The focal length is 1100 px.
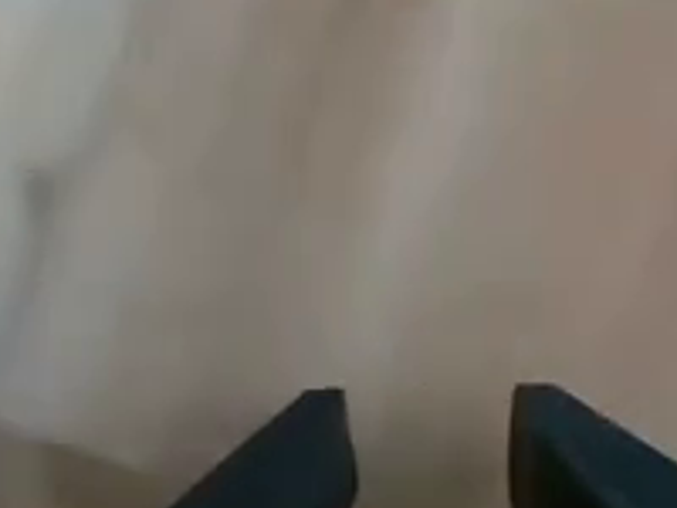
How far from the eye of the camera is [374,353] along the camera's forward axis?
11.2 centimetres

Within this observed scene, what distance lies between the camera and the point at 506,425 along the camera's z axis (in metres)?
0.113

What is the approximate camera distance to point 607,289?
11.8 cm

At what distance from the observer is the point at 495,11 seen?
123mm

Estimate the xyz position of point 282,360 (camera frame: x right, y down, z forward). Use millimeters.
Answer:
(-6, 11, 110)

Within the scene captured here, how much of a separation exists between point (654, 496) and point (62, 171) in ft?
0.211

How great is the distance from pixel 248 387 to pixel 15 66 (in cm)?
4.0

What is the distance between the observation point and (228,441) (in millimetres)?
107

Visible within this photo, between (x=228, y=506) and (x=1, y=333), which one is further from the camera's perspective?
(x=1, y=333)

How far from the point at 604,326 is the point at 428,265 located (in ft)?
0.066

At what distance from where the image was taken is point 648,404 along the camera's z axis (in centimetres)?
11.6

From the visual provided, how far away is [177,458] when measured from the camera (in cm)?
10.6

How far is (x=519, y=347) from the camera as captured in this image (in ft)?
0.377

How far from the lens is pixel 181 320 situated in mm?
109

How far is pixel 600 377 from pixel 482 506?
0.062ft

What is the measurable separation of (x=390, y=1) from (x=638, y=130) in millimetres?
31

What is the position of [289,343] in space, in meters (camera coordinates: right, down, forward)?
(-0.005, 0.009, 0.110)

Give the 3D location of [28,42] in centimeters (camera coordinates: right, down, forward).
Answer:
(-3.2, -2.2, 11.2)

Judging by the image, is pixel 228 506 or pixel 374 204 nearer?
pixel 228 506

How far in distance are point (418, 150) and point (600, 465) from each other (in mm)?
44
